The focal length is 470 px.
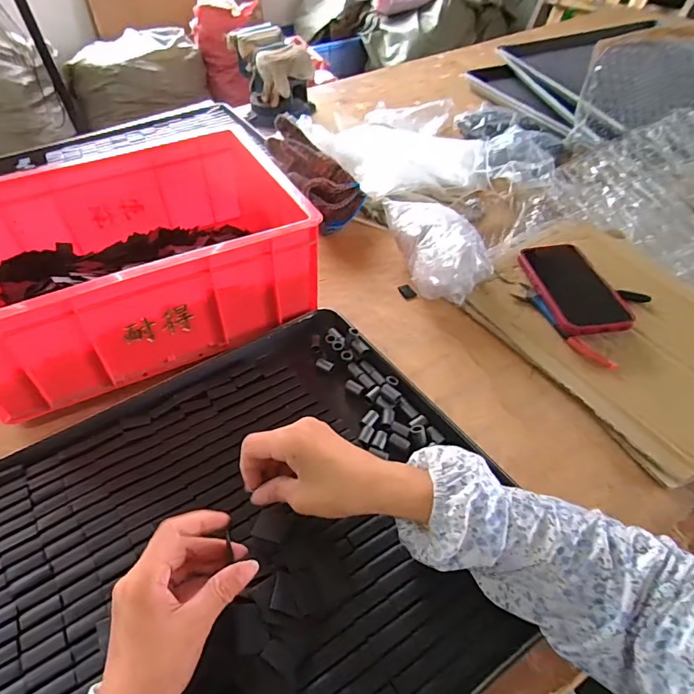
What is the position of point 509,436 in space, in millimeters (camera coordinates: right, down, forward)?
(168, 95, 513)

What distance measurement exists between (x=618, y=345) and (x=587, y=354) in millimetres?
41

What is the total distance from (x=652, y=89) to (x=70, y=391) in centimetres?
94.4

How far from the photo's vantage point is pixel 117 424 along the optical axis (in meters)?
0.48

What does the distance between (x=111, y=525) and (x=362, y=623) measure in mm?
237

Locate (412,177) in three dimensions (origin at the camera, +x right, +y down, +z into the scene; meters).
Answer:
(0.111, -0.300, 0.862)

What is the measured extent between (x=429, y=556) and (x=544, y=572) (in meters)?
0.08

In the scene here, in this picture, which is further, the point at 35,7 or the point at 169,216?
the point at 35,7

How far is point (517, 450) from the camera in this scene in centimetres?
50.2

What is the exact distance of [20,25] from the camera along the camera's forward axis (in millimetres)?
1501

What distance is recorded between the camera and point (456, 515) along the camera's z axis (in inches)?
13.01

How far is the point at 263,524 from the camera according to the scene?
16.20 inches

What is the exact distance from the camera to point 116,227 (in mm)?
673

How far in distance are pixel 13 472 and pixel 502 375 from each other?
1.767 feet

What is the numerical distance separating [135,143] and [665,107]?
937mm

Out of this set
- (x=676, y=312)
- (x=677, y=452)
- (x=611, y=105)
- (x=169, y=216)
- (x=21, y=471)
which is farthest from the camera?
(x=611, y=105)

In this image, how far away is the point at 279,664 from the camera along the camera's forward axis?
0.34 meters

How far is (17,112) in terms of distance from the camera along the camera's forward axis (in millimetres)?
1827

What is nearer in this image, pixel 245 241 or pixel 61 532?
pixel 61 532

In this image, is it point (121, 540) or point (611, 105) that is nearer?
point (121, 540)

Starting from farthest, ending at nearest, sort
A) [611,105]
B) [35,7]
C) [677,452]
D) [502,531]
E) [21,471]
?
[35,7] > [611,105] > [677,452] > [21,471] > [502,531]

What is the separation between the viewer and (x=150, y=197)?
679 millimetres

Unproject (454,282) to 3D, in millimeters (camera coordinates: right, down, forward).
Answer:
(134, -83, 628)
